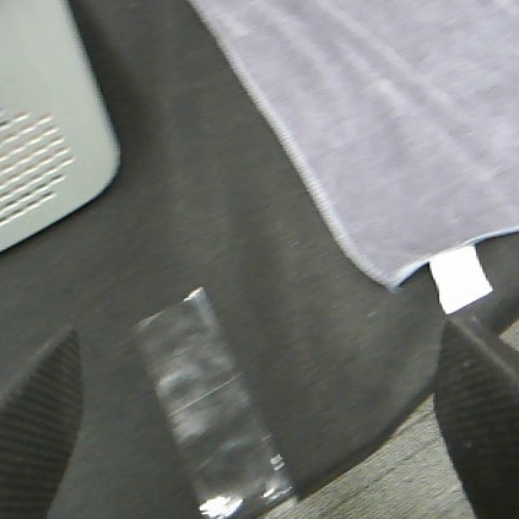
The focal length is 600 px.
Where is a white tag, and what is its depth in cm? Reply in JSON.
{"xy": [458, 272], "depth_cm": 37.6}
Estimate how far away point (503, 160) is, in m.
0.42
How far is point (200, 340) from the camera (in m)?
0.37
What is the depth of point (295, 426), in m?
0.34
